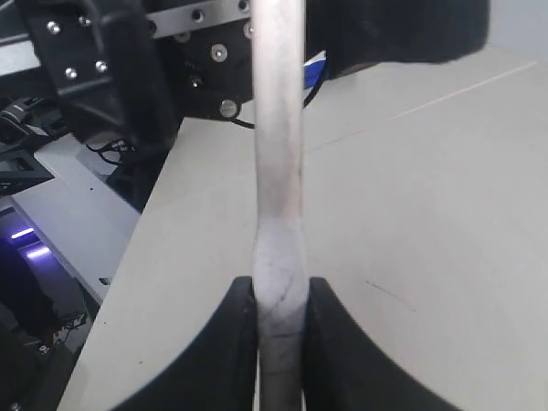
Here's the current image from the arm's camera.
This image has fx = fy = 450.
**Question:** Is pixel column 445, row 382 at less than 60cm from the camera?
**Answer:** yes

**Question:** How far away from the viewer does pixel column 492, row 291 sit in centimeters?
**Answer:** 38.5cm

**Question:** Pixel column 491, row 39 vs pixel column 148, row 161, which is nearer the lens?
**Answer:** pixel column 491, row 39

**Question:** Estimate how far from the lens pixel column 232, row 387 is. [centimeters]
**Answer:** 7.1cm

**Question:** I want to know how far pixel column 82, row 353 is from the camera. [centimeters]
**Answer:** 53.6cm

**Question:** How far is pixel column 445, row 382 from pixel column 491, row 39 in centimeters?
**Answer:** 71.2cm

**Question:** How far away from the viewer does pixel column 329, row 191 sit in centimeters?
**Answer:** 62.6cm

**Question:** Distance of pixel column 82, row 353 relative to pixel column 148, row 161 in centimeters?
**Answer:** 69.6cm

